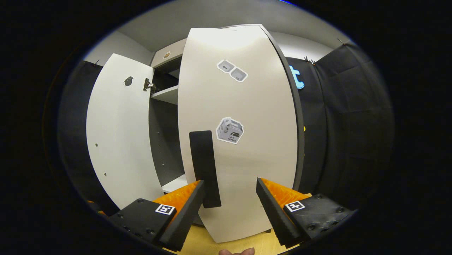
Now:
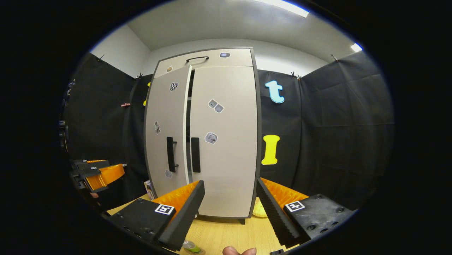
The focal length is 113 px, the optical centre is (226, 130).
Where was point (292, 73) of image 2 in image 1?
[305, 58]
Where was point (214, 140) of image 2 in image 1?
[237, 134]
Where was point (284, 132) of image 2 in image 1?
[309, 121]
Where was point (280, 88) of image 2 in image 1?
[297, 72]
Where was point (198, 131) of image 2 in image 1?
[210, 121]
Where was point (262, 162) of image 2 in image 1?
hidden
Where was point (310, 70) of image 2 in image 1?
[321, 55]
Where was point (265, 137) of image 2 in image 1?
hidden
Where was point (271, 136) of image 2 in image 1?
hidden
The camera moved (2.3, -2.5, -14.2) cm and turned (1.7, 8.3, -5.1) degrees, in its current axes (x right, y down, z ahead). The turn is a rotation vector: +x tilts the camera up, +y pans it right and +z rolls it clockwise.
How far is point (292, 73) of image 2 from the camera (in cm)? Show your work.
Match in image 1: (305, 58)
Lens distortion: too large to triangulate
Depth by eye ≈ 111.5 cm
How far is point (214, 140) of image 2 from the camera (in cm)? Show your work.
Match in image 1: (237, 134)
Lens distortion: small
With the camera's turn undone = (237, 134) rotated by (-1.7, -8.3, 5.1) degrees = (220, 138)
Shift in x = 220 − 214 = 6 px, too small to triangulate
Depth by eye ≈ 41.4 cm
